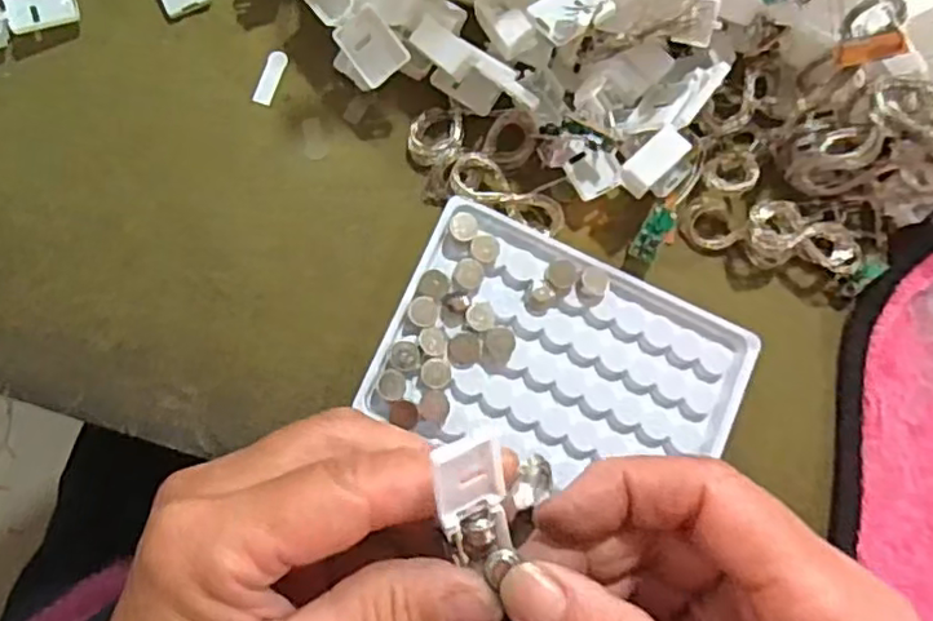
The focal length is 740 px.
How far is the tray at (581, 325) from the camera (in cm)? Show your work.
Opposite edges: (399, 300), (723, 451)
Physical size: about 13.5 cm
Size in the image = sqrt((723 - 399)^2 + (451 - 300)^2) = 357 px
Depth = focal length * physical size / size in the image = 740 * 13.5 / 357 = 28.0 cm
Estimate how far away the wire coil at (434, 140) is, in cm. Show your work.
Opposite edges: (435, 107), (435, 166)
Physical size: about 2.4 cm
Size in the image = 166 - 107 = 59 px
Depth = focal length * physical size / size in the image = 740 * 2.4 / 59 = 30.1 cm
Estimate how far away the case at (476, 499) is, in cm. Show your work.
Opposite edges: (463, 438), (480, 565)
Physical size: about 3.5 cm
Size in the image = sqrt((480 - 463)^2 + (565 - 438)^2) = 128 px
Depth = focal length * physical size / size in the image = 740 * 3.5 / 128 = 20.2 cm
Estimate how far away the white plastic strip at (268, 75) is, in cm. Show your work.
Opposite edges: (281, 50), (259, 105)
Physical size: about 2.4 cm
Size in the image = sqrt((281 - 259)^2 + (105 - 50)^2) = 59 px
Depth = focal length * physical size / size in the image = 740 * 2.4 / 59 = 30.1 cm
